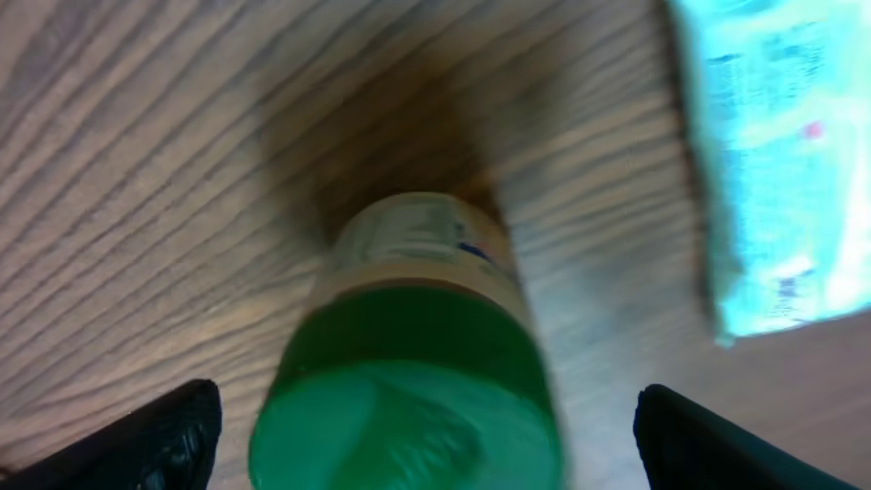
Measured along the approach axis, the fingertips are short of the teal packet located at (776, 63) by 1.9 inches.
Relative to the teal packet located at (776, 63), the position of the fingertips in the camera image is lower.
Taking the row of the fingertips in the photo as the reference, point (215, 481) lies below it.
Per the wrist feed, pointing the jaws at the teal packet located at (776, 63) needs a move up.
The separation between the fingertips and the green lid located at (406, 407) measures 0.7 inches.
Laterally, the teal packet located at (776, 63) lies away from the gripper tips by 3.4 inches to the right.
